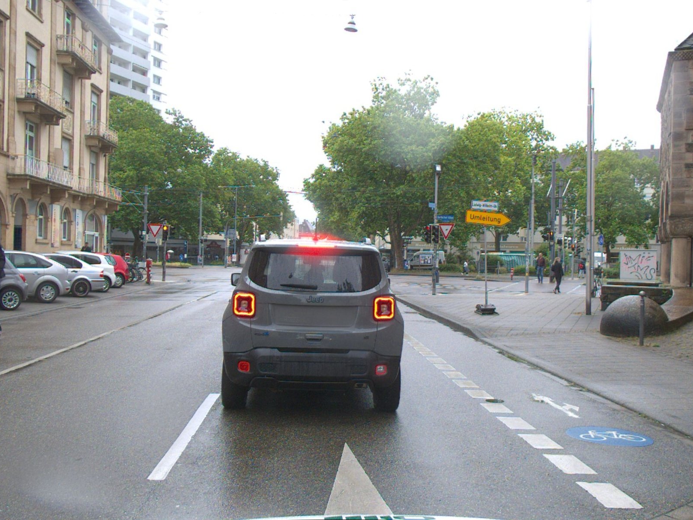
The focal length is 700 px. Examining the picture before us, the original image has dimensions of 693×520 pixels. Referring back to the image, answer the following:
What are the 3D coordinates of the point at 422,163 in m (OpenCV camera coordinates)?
(7.82, -9.42, 71.67)

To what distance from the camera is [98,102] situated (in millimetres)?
46008

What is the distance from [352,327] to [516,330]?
363 inches

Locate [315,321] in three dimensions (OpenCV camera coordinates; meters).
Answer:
(-0.28, 0.54, 6.45)

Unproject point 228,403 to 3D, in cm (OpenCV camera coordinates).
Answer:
(-106, 123, 629)

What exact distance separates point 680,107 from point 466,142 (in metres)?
56.5

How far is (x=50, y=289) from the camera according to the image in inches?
851

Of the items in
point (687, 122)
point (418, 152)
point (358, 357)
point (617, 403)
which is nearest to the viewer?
point (358, 357)

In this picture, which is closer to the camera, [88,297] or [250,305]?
[250,305]

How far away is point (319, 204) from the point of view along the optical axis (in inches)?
3090

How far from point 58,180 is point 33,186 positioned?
10.4 ft

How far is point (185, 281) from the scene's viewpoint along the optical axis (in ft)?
142

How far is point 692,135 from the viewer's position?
18760mm

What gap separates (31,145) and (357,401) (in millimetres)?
34485

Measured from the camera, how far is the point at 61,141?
3918cm

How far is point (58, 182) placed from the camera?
38.1 meters

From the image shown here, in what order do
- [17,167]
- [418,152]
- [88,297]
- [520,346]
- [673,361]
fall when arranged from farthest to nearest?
[418,152]
[17,167]
[88,297]
[520,346]
[673,361]

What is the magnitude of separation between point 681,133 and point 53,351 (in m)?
16.4

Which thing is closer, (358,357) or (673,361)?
(358,357)

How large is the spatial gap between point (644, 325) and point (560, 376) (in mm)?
4731

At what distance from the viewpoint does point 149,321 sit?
53.7 ft

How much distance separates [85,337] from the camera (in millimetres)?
12978

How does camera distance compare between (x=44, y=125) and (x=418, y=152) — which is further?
(x=418, y=152)
